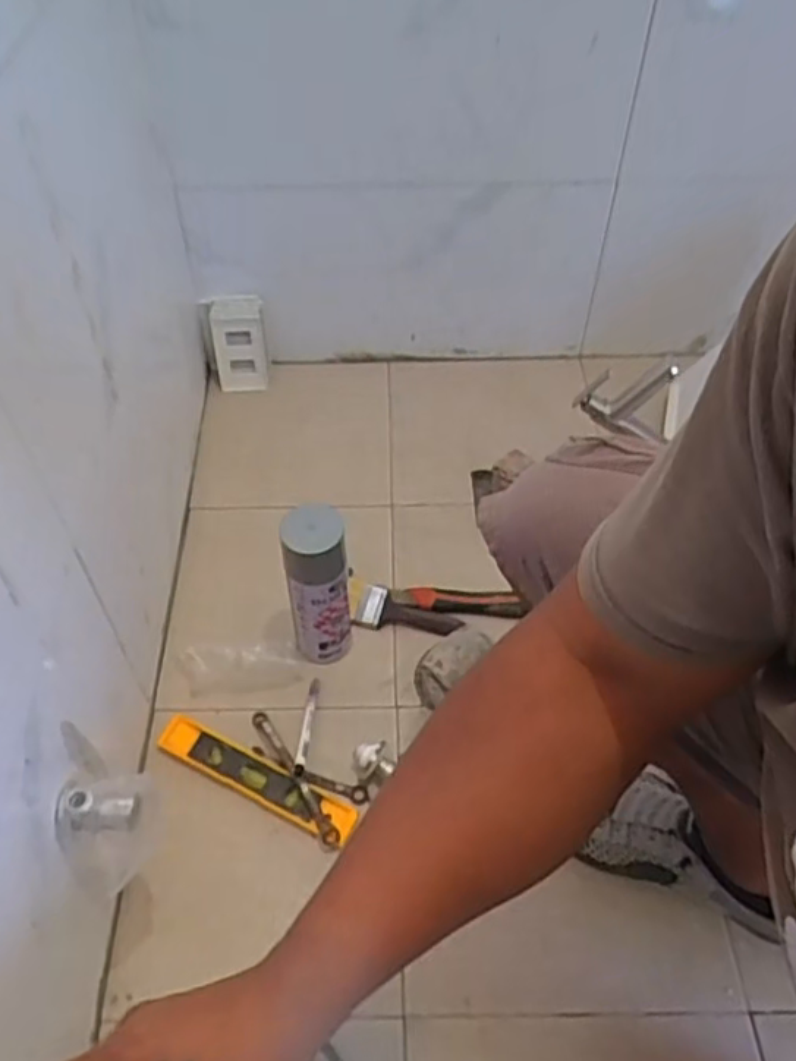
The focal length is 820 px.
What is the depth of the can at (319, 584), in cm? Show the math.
Opposite edges: (310, 505), (323, 664)
Actual size ≈ 17.2 cm
Size in pixels = √((323 - 310)² + (664 - 505)²) = 160 px
Distance = focal length × actual size / size in pixels = 820 × 17.2 / 160 = 88.2 cm
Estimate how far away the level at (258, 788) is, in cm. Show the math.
Opposite edges: (165, 725), (353, 831)
Actual size ≈ 22.0 cm
Size in pixels = √((353 - 165)² + (831 - 725)²) = 216 px
Distance = focal length × actual size / size in pixels = 820 × 22.0 / 216 = 83.5 cm
